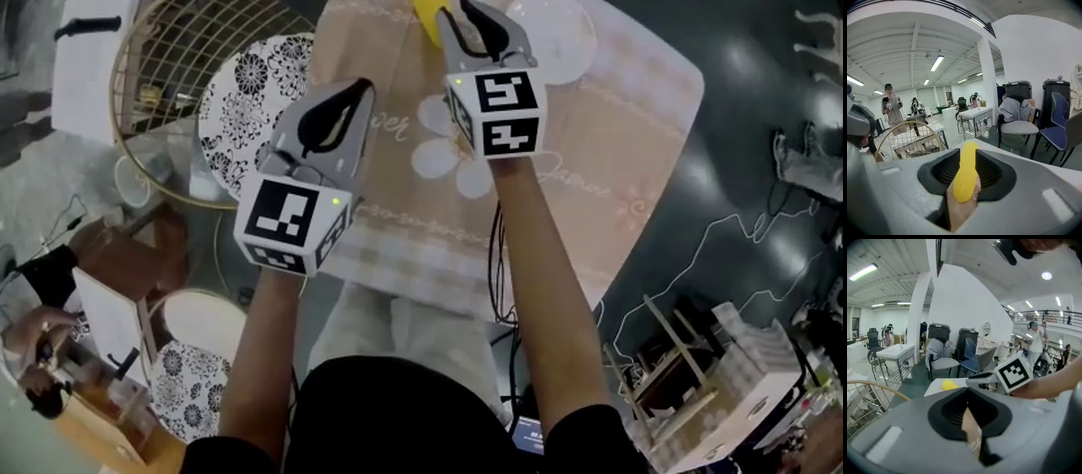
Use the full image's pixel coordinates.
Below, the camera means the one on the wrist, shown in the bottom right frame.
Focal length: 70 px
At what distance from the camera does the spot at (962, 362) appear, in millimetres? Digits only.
1189
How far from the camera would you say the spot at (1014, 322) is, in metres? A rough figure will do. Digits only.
4.25
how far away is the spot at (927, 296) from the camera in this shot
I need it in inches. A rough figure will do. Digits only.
96
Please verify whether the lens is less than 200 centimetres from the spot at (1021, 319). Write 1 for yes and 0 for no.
0
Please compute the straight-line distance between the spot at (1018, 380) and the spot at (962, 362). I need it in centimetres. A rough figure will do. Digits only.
108
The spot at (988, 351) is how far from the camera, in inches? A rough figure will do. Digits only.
34
